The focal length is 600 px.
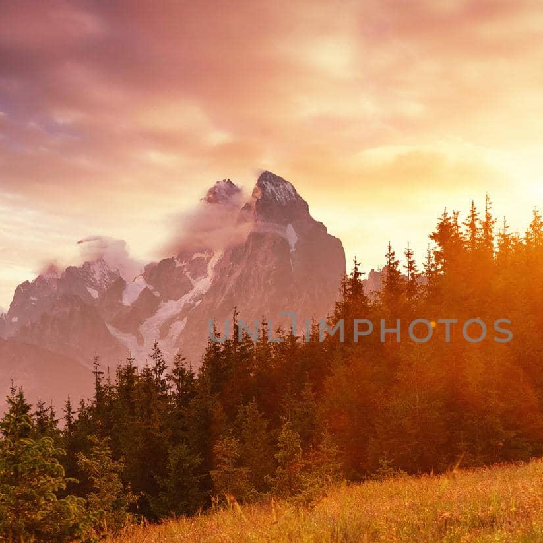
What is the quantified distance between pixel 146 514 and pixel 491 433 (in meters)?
32.4

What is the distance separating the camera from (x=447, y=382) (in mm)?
38413

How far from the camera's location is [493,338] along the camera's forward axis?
40.0 meters

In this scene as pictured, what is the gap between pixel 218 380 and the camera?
194ft

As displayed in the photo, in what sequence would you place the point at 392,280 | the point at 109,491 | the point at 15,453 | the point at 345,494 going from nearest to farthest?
the point at 15,453 < the point at 345,494 < the point at 109,491 < the point at 392,280

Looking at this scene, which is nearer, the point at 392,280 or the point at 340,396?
the point at 340,396

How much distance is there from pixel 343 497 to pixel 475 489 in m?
3.87

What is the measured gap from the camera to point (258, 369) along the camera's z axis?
59515 mm

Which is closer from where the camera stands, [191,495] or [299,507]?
[299,507]

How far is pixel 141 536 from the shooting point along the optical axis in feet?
29.2

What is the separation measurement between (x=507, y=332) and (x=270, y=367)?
2572 cm

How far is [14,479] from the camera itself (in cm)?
1008

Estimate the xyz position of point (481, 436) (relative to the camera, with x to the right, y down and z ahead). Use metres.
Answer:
(13.11, 10.36, 35.16)

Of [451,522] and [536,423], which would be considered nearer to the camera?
[451,522]

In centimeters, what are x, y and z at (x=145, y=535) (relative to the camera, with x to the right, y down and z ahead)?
(-186, 399, 901)

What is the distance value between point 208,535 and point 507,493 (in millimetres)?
4610

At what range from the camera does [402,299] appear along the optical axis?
53.2 meters

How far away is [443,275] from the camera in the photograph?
50.1m

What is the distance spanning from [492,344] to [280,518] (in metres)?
34.7

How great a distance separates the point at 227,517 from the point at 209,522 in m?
0.46

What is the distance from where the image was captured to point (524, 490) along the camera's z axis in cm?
852

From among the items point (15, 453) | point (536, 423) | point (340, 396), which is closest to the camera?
point (15, 453)

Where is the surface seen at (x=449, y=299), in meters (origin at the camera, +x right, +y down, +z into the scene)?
(14.06, 2.31, 45.48)
